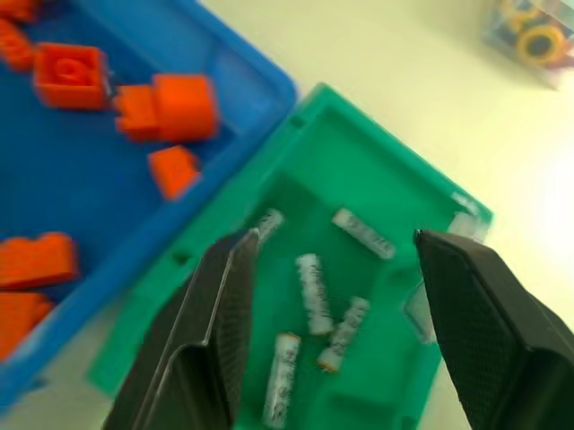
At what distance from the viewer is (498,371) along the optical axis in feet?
0.206

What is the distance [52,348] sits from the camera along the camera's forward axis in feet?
0.414

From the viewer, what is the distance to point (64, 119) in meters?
0.208

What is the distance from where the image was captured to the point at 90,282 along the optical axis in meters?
0.137

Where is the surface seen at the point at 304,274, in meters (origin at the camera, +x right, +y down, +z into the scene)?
(0.013, 0.037, 0.219)

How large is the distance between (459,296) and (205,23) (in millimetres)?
208

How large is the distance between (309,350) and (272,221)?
8.1 cm

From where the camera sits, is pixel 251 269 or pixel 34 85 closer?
pixel 251 269

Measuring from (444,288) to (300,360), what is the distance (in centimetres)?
14.5

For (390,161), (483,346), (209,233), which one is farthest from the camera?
(390,161)

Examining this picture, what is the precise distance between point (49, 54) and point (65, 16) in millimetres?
51

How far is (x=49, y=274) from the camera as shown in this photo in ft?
0.542

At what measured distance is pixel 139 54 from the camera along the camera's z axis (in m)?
0.231

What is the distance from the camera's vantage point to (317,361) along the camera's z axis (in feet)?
0.681

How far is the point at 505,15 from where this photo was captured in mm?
338

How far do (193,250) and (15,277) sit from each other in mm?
85

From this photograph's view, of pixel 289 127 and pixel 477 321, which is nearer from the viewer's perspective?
pixel 477 321

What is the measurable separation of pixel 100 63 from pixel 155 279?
146mm

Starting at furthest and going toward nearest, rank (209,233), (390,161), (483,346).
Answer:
1. (390,161)
2. (209,233)
3. (483,346)

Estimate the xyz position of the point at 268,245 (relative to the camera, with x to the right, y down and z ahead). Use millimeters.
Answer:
(-9, 20, 224)

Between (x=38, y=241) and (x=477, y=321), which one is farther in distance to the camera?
(x=38, y=241)

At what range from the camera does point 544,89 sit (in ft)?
1.270

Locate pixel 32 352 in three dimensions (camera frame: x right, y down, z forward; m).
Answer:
(-0.088, 0.049, 0.123)
